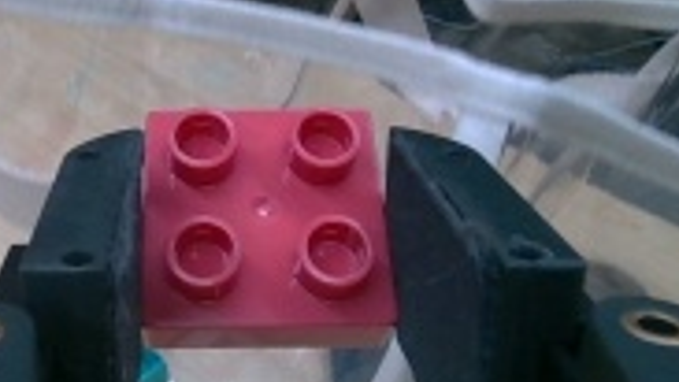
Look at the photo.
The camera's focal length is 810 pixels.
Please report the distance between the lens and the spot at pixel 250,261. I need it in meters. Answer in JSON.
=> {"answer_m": 0.106}
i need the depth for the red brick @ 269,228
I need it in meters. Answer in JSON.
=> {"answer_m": 0.109}
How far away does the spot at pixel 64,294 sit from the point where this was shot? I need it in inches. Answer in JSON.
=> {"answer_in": 2.7}
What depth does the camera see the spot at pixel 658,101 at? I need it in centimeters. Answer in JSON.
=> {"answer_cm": 31.7}
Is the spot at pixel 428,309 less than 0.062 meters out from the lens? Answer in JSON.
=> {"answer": false}
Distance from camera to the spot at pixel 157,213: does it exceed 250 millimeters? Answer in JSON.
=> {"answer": false}
